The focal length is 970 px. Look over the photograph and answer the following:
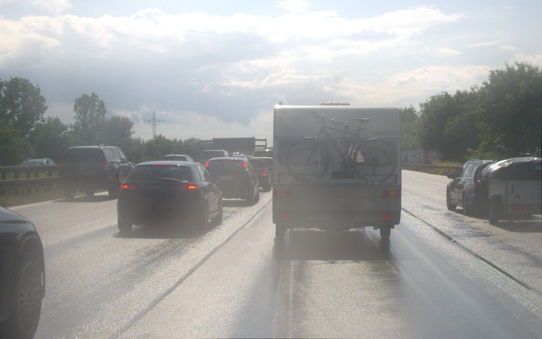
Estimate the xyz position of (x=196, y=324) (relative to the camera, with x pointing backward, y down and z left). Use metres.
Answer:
(-8.79, 1.43, 0.66)

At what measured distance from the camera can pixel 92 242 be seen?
16574 mm

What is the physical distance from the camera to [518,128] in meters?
78.1

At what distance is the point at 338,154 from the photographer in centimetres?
1580

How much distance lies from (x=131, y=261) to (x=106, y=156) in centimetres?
1909

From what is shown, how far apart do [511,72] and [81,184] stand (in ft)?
178

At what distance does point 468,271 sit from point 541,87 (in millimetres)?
67433

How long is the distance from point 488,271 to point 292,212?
397cm

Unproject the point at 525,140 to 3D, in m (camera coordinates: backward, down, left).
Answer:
(-77.42, -2.01, -20.49)

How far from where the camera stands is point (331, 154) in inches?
625

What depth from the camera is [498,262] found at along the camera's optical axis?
14.1m

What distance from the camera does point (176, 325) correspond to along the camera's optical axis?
28.6 ft

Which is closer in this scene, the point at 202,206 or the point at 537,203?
the point at 202,206

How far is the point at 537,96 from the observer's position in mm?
75274

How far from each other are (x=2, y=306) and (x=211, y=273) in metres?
5.71

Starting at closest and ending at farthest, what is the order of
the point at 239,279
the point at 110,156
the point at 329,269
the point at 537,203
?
the point at 239,279, the point at 329,269, the point at 537,203, the point at 110,156

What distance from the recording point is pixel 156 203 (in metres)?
18.2

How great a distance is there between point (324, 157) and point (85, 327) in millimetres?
8099

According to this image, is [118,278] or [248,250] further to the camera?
[248,250]

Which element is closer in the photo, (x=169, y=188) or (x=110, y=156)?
(x=169, y=188)

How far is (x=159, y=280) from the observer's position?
38.4ft

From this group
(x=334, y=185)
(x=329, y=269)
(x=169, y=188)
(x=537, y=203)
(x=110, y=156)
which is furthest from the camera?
(x=110, y=156)

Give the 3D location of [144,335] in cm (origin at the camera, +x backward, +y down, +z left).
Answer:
(-829, 144, 107)
